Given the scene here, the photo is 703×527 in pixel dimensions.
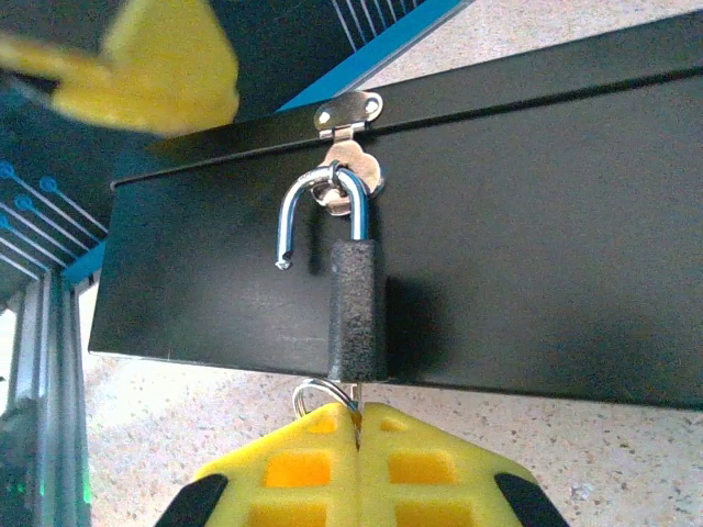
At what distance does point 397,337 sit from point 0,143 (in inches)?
22.48

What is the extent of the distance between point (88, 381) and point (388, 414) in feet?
1.396

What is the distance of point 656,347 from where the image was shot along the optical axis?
8.6cm

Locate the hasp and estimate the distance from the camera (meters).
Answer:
(349, 110), 0.127 meters

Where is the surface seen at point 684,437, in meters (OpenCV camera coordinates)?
(0.161, 0.082, 0.206)

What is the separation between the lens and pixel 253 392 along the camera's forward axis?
0.325 meters

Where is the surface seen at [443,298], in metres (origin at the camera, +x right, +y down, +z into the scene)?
(0.022, 0.007, 0.105)

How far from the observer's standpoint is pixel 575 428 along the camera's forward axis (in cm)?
22.7

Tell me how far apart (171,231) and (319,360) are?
0.082 meters

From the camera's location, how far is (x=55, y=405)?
40.8 cm

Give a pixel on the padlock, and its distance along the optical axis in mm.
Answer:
(355, 307), 88 mm

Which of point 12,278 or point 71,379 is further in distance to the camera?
point 12,278

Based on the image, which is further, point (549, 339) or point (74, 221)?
point (74, 221)

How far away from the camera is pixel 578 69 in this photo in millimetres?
101

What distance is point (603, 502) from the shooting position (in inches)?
8.04

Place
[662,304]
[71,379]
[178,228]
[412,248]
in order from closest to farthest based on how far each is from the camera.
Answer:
[662,304] < [412,248] < [178,228] < [71,379]

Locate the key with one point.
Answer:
(354, 395)

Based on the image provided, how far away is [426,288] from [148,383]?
1.140 feet

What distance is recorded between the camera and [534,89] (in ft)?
0.343

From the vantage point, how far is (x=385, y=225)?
0.116 m
